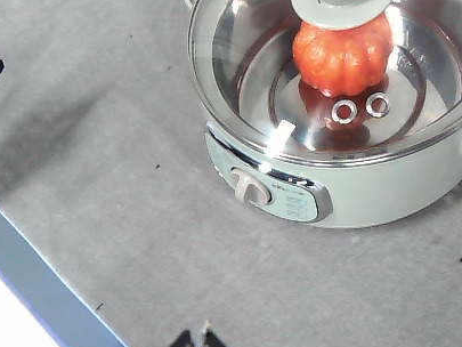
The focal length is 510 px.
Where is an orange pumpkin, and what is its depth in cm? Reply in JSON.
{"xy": [339, 62], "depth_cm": 39.4}
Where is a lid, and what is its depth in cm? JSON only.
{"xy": [458, 23], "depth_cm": 41.6}
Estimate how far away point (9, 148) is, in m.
0.596
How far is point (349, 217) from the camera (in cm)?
41.4
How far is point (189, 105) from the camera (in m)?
0.556
